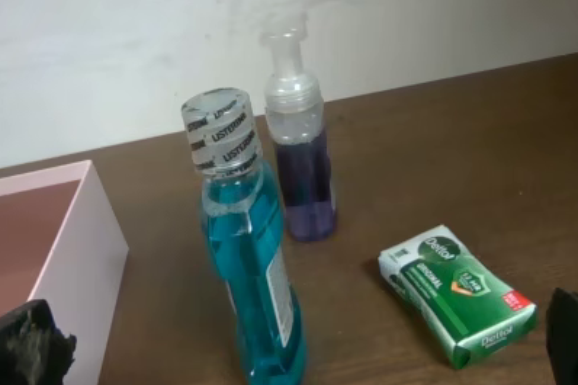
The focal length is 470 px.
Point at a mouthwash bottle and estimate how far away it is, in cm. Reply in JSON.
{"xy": [243, 217], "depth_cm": 21.3}
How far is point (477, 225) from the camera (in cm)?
37.2
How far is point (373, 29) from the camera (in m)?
0.588
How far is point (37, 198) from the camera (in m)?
0.380
